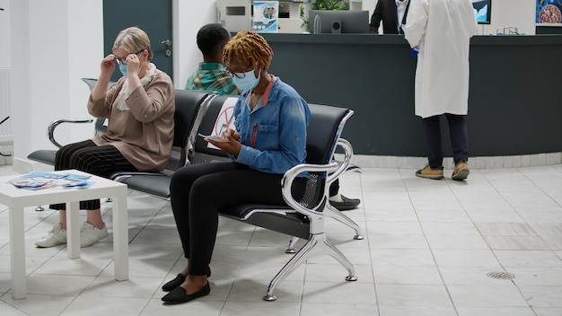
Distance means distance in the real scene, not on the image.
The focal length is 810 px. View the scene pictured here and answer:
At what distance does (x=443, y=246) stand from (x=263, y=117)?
4.50 ft

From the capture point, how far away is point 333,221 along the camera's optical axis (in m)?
4.78

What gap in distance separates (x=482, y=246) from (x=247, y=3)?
3438 millimetres

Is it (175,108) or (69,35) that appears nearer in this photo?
(175,108)

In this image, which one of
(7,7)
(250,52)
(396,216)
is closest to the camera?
(250,52)

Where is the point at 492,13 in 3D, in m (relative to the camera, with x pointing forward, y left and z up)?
(9.66, -2.52, 1.73)

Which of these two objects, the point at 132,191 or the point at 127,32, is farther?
the point at 132,191

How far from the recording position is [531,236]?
14.8 feet

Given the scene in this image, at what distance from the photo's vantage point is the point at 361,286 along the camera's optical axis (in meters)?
3.56

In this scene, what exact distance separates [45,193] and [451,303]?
1.74 metres

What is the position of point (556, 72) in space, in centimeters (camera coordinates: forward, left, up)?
(673, -229, 71)

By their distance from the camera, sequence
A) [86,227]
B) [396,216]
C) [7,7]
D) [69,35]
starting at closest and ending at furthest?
[86,227]
[396,216]
[69,35]
[7,7]

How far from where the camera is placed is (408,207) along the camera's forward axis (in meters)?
5.18

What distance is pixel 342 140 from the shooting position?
397cm

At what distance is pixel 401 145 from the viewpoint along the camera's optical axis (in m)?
6.58

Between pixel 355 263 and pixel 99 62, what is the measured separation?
2969 millimetres

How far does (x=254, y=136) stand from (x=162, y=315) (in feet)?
2.85

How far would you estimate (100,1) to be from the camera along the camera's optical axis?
238 inches

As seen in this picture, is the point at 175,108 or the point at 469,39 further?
the point at 469,39

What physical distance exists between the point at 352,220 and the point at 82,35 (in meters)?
2.58

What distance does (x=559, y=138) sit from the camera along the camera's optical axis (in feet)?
22.8

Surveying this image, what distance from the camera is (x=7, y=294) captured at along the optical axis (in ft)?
11.1

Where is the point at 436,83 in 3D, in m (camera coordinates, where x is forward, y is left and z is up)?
(6.09, -1.17, 0.56)
